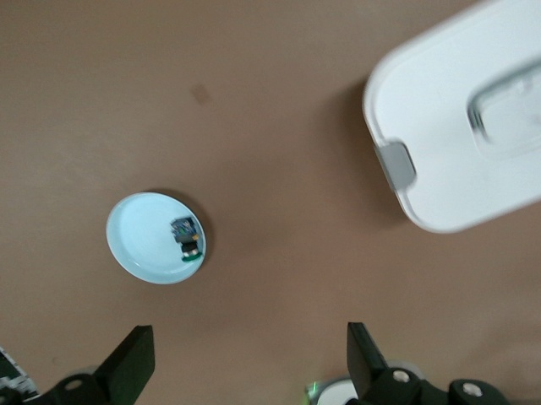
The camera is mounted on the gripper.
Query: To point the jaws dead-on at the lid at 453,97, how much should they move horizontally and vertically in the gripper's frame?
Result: right 21.5 centimetres, up 16.8 centimetres
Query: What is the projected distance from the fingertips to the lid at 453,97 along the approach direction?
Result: 22.2 centimetres
